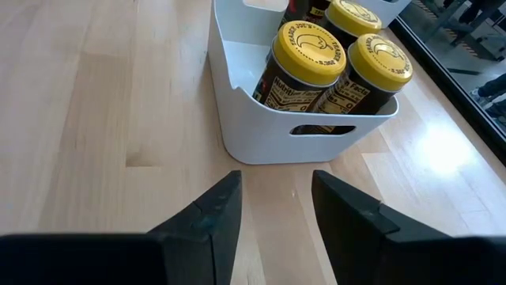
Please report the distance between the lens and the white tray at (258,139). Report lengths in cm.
19.5 cm

